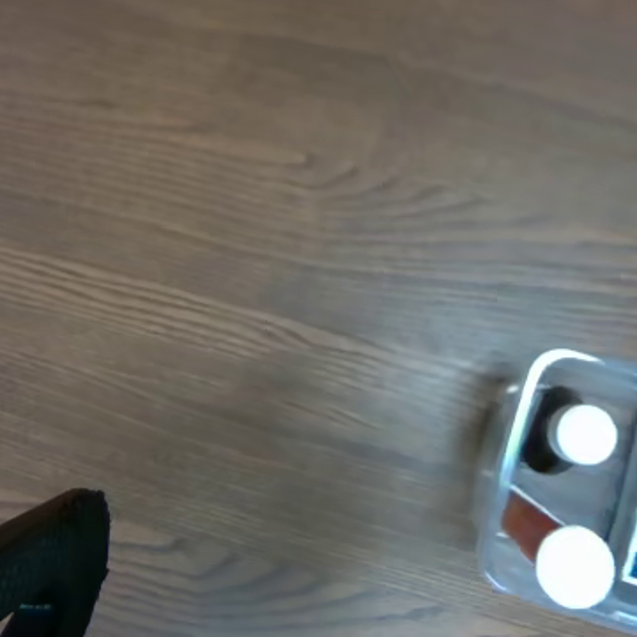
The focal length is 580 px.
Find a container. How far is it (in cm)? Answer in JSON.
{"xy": [581, 505], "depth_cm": 39.5}
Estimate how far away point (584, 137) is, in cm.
43.0
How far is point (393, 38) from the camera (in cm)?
43.5
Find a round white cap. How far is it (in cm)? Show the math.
Location: (574, 556)
Opposite edges: (545, 538), (604, 597)
Apparent span = sqrt((604 - 545)**2 + (597 - 538)**2) = 83 px
Real span ~ 3.6 cm
Depth = focal length * real span / apparent span = 580 * 3.6 / 83 = 25.2 cm
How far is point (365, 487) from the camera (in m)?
0.39
